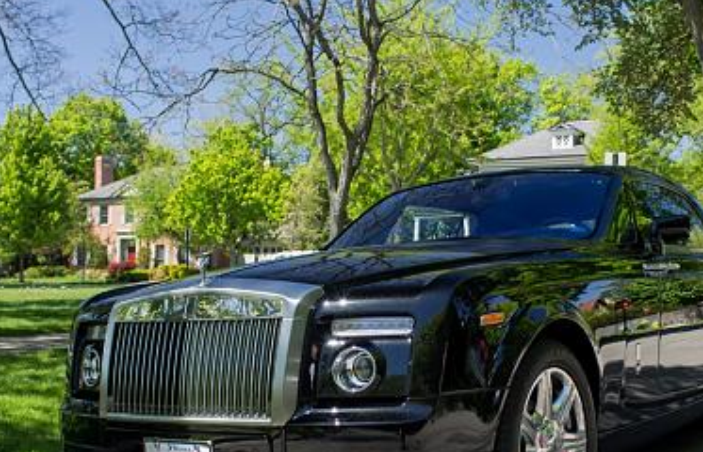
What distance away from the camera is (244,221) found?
59.7 m

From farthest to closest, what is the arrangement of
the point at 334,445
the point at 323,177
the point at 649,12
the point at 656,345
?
the point at 323,177, the point at 649,12, the point at 656,345, the point at 334,445

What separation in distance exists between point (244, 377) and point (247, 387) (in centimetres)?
4

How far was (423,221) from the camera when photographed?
536 centimetres

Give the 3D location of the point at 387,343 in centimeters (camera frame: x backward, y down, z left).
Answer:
(-342, 41, -13)

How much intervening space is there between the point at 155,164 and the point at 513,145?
2435 cm

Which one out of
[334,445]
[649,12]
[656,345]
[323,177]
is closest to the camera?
[334,445]

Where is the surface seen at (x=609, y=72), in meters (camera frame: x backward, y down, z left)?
(-27.36, -4.32, -7.27)

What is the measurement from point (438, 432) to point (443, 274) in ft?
2.07

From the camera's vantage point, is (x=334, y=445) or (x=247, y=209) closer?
(x=334, y=445)

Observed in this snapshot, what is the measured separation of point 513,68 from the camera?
162 feet

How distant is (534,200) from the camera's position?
17.0 ft

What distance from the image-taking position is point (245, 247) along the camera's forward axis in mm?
68467

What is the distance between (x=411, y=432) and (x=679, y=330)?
2.42 metres

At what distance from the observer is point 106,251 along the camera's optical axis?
77309 millimetres

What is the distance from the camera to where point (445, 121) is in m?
27.7

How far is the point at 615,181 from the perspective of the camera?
5.28 m

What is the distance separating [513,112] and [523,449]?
62.6 metres

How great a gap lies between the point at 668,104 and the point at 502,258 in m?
24.8

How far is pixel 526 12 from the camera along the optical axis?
74.4 feet

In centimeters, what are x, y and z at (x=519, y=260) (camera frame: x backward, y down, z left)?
(-415, 15, -72)

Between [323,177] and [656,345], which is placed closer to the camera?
[656,345]

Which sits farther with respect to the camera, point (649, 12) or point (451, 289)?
point (649, 12)
